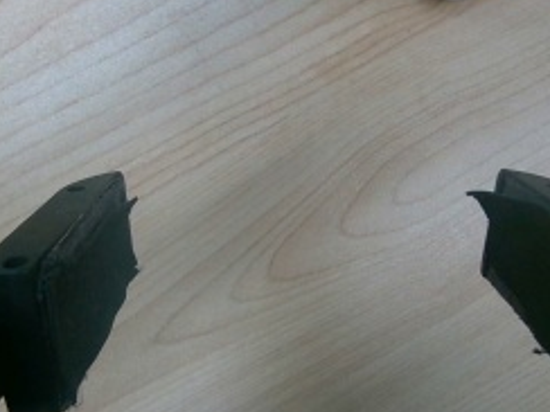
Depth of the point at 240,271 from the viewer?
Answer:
17.0 centimetres
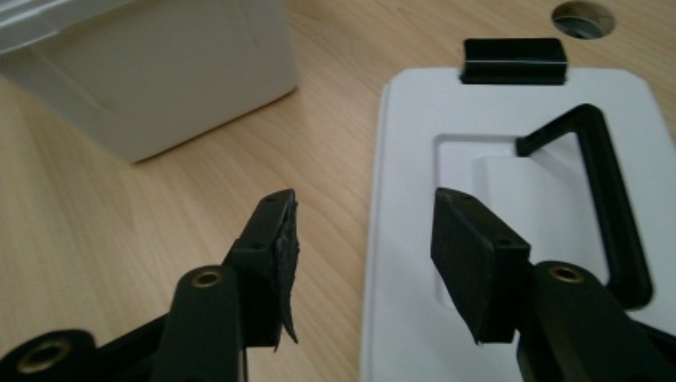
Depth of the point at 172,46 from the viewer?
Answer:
20.4 centimetres
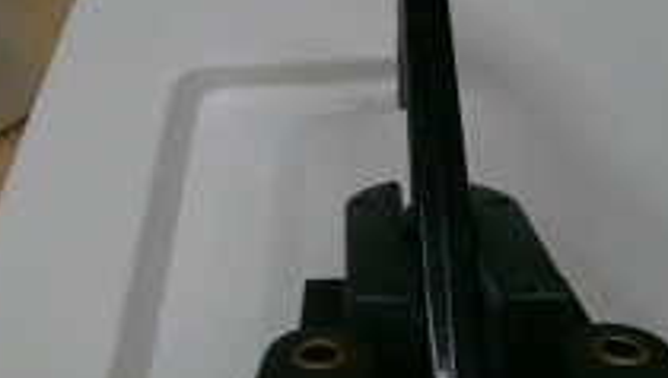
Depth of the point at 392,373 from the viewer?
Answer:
7.8 centimetres
